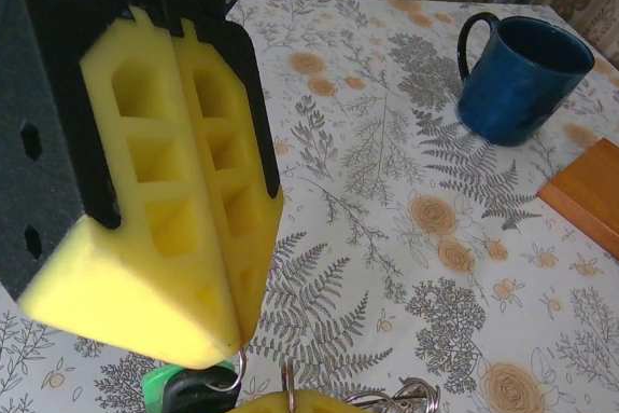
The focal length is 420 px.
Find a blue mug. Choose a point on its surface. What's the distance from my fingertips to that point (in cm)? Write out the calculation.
Where the fingertips would meet: at (291, 412), depth ≈ 9.3 cm
Blue mug: at (520, 74), depth ≈ 35.3 cm
Forward = object depth - fingertip depth = 35.3 - 9.3 = 26.0 cm
Right of the fingertips ≈ 19.8 cm
Down from the fingertips ≈ -18.6 cm
Distance = √(forward² + right² + down²) = √(26.0² + 19.8² + (-18.6)²) = 37.6 cm
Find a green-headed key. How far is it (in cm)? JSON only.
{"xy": [167, 385], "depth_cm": 9.9}
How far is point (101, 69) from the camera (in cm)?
6.5
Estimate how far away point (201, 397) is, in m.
0.098
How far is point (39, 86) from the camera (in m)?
0.060
